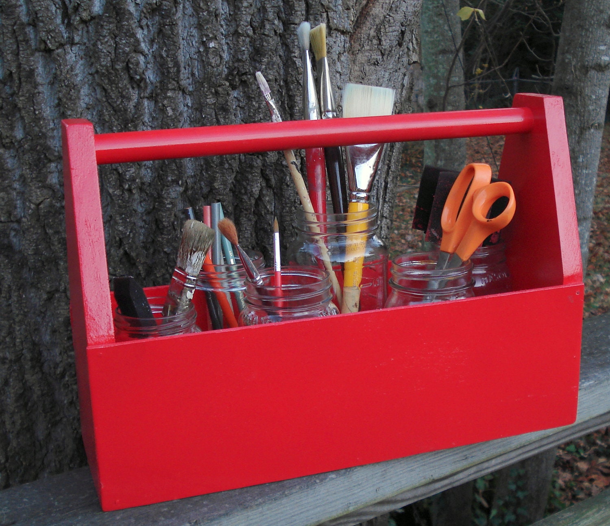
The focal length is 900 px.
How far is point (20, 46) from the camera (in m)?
0.84
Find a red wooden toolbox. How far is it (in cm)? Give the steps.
Pixel: (329, 357)
Opposite edges: (80, 387), (578, 277)
Apparent size = sqrt((578 - 80)^2 + (387 - 277)^2) = 510 px
Actual size ≈ 41.0 cm
Depth = focal length * actual size / apparent size = 900 * 41.0 / 510 = 72.4 cm
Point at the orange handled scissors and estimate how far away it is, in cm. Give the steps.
Pixel: (471, 214)
Opposite edges: (446, 267), (491, 170)
Apparent size = sqrt((491 - 446)^2 + (267 - 170)^2) = 107 px
Actual size ≈ 9.2 cm
Depth = focal length * actual size / apparent size = 900 * 9.2 / 107 = 77.4 cm
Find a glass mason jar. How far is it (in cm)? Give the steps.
Pixel: (335, 246)
Opposite edges: (296, 214), (386, 282)
Apparent size = sqrt((386 - 296)^2 + (282 - 214)^2) = 113 px
Actual size ≈ 10.2 cm
Depth = focal length * actual size / apparent size = 900 * 10.2 / 113 = 81.2 cm
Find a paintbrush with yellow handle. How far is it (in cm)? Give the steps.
Pixel: (359, 184)
Opposite edges: (348, 312), (368, 87)
Apparent size = sqrt((368 - 348)^2 + (312 - 87)^2) = 226 px
Actual size ≈ 20.3 cm
Depth = focal length * actual size / apparent size = 900 * 20.3 / 226 = 80.8 cm
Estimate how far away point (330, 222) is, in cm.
79.8
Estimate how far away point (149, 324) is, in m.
0.73
